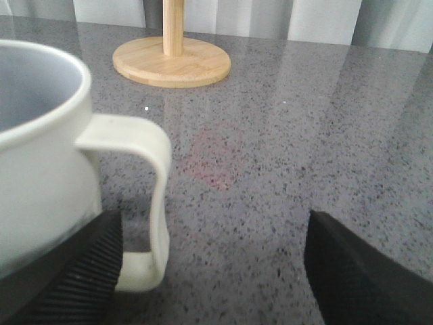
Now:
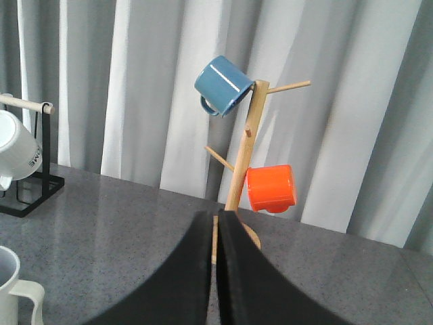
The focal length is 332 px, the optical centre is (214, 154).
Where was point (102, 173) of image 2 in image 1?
out of view
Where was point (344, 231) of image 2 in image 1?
[347, 43]
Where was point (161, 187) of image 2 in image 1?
[78, 20]
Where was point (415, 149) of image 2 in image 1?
out of view
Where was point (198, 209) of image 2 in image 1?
[134, 37]
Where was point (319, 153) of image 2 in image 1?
out of view
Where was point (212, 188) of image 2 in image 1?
[154, 11]
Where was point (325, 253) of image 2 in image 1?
[327, 64]
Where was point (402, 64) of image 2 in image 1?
out of view
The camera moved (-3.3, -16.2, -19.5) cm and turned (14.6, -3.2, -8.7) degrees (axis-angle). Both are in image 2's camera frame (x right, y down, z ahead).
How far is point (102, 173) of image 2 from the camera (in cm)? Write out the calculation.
Same point in image 1: out of view, so can't triangulate
Estimated depth: about 73.8 cm
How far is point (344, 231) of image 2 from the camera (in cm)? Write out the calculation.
Same point in image 1: (347, 43)
Lens distortion: small
Without the rotation = (347, 43) rotated by (-14.6, 3.2, 8.7) degrees = (372, 152)
Disparity in y = 152 - 231 = -79 px
Pixels from centre = 152 - 154 = -2 px
Depth = (focal length * move down - pixels from centre * move ahead) / disparity = (332 * (-16.2) - (-2) * (-19.5)) / (-79) = (-5378.4 - 39) / (-79) = -5417.4 / (-79) = 68.6 cm
